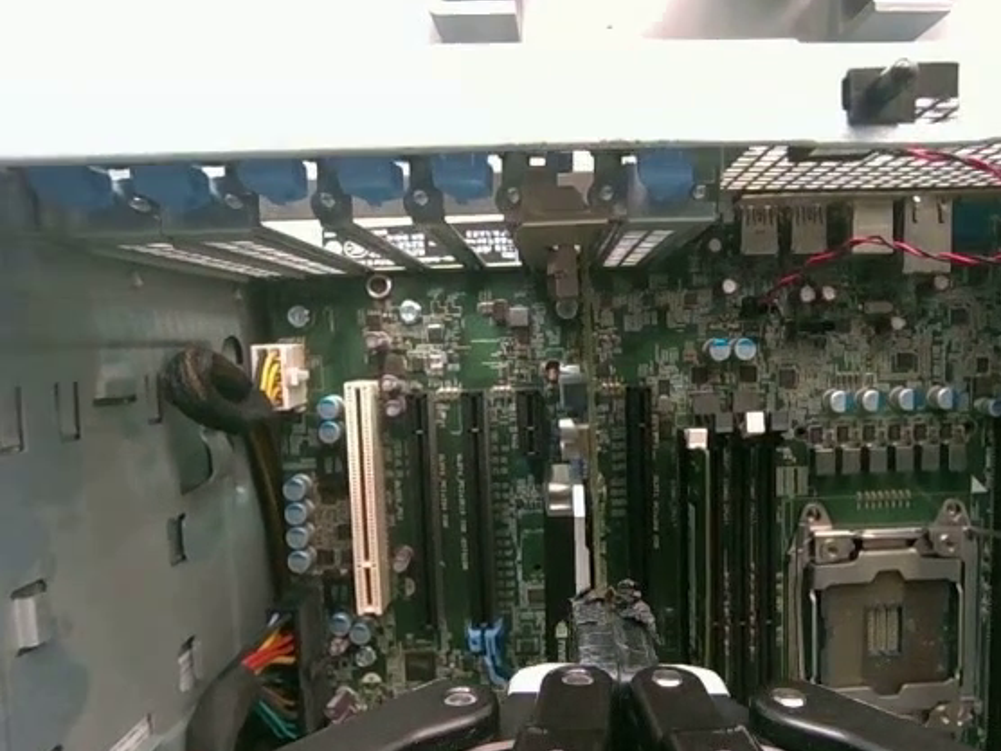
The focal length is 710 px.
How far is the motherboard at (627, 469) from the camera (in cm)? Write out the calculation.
True span ≈ 27.5 cm
Edges: (283, 458), (993, 482)
Apparent span = √((993 - 283)² + (482 - 458)²) = 710 px
Depth = focal length · true span / apparent span = 710 · 27.5 / 710 = 27.5 cm
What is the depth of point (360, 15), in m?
0.27
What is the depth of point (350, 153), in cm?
11.7
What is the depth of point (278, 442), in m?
0.27
